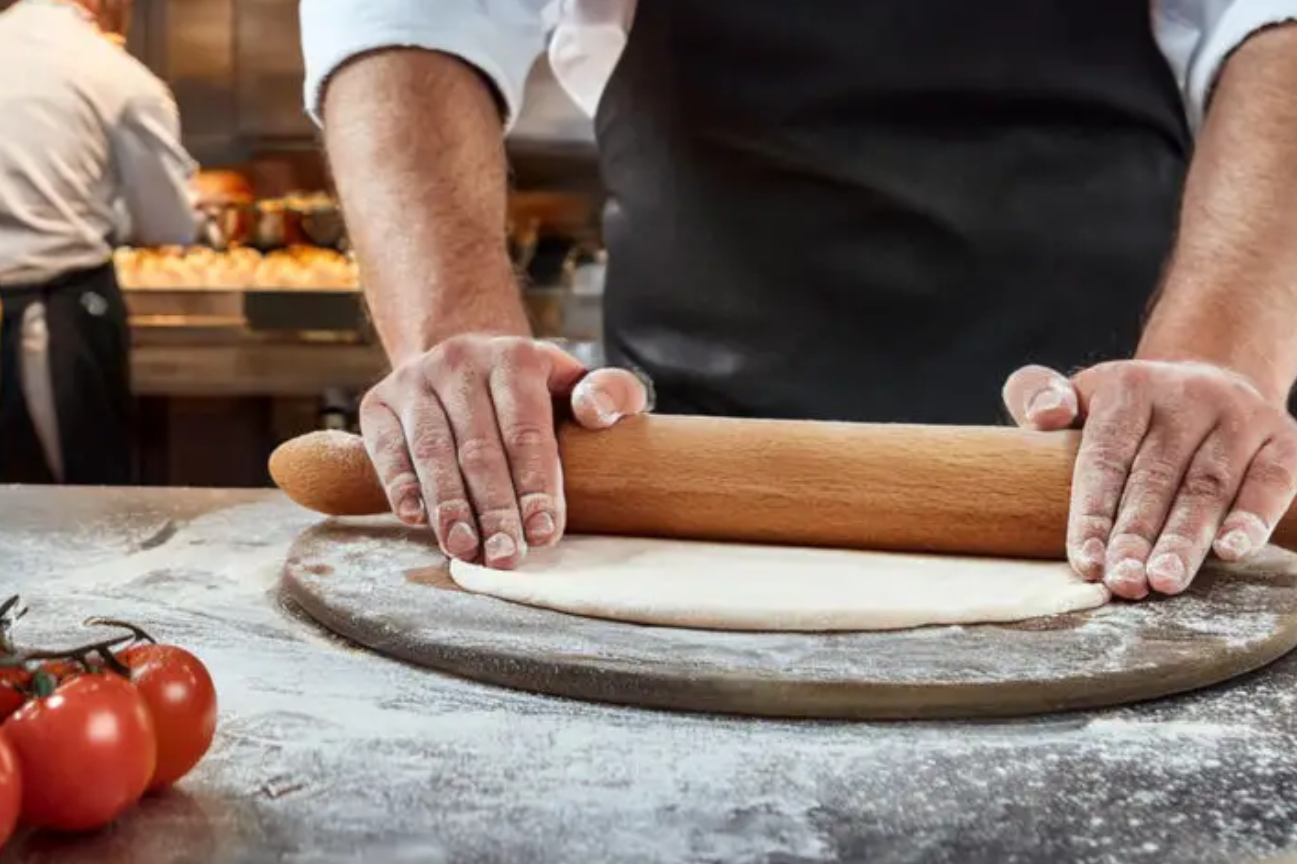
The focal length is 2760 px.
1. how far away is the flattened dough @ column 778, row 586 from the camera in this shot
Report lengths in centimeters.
The distance between the lens and the flattened dough @ column 778, row 586 is 102.2 cm.
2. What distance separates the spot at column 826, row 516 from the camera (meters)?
The spot at column 826, row 516 lies at roughly 1.050 m from the camera.
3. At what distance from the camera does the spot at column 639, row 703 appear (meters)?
From the lens, the spot at column 639, row 703 is about 0.973 m away.
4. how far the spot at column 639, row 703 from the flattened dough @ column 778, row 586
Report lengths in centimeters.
In the real scene, the spot at column 639, row 703 and the flattened dough @ column 778, row 586 are separated by 8.3 cm, point to point.
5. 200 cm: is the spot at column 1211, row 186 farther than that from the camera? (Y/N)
N.
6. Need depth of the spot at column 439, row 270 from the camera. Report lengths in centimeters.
In camera coordinates, the spot at column 439, row 270 has a depth of 113.9 cm.
